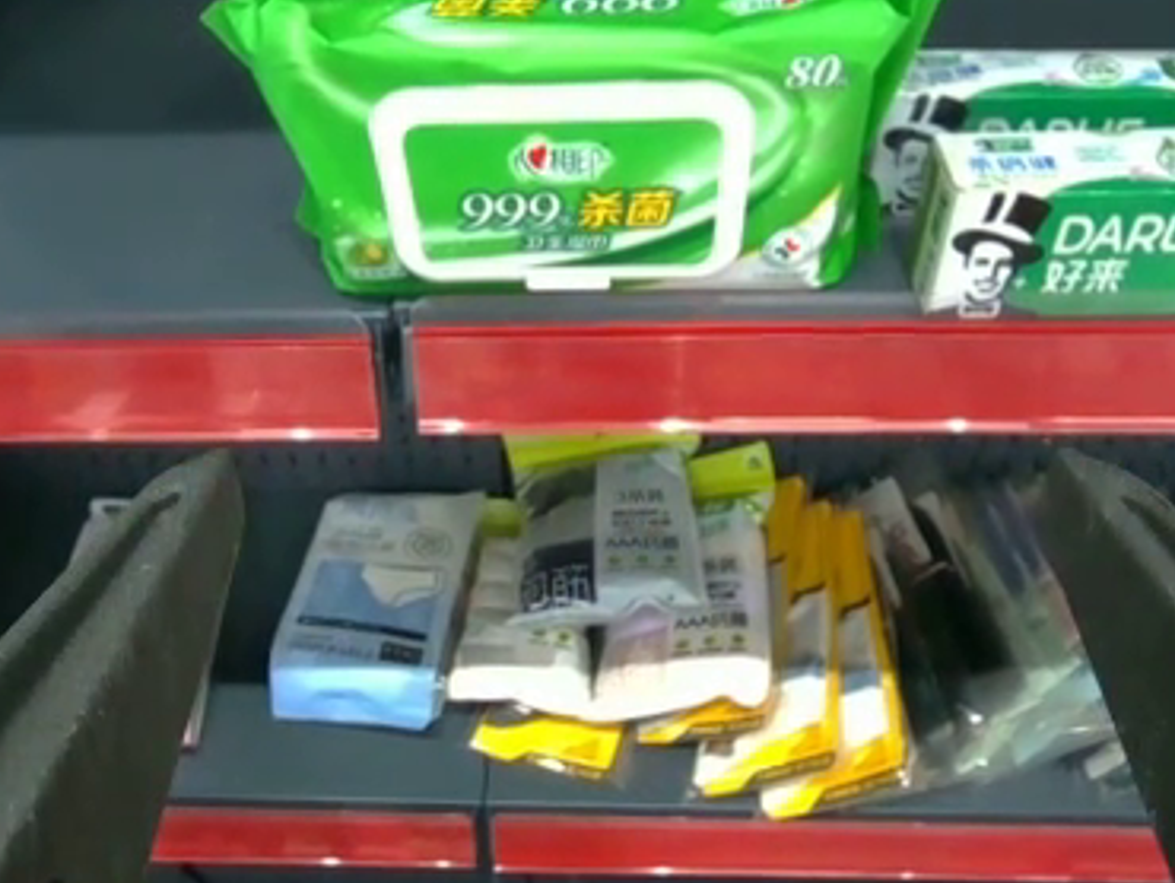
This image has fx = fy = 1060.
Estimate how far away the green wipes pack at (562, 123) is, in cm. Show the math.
Real span ≈ 18.3 cm
Edges: (281, 123), (871, 123)
Span in the image = 871 - 281 = 590 px
Distance from the camera = focal length * real span / span in the image = 1060 * 18.3 / 590 = 32.9 cm
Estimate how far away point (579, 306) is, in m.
0.383
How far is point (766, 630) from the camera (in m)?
0.703
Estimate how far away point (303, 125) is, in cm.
33.3
